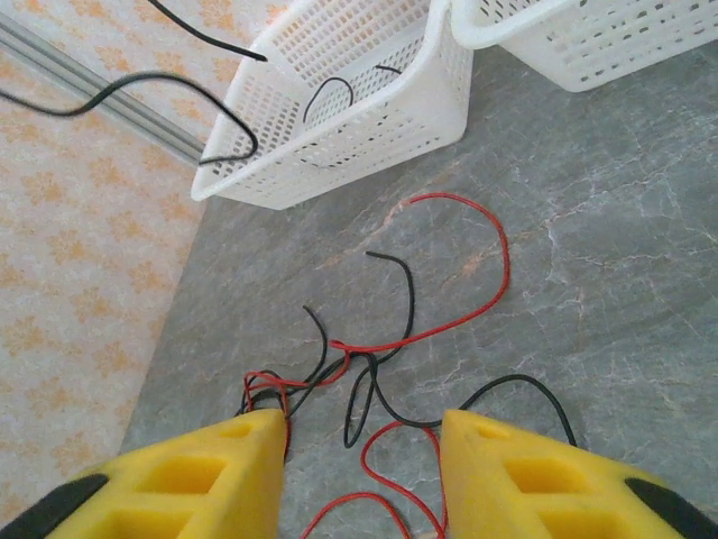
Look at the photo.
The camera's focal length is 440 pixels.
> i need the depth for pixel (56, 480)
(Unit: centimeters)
The depth is 62.1 cm.
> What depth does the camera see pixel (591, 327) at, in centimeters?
Depth: 24.9 cm.
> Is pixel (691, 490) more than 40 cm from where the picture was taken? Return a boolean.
False
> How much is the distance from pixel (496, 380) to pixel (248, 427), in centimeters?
Around 21.6 cm, point to point.
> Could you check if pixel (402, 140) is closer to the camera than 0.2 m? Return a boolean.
False
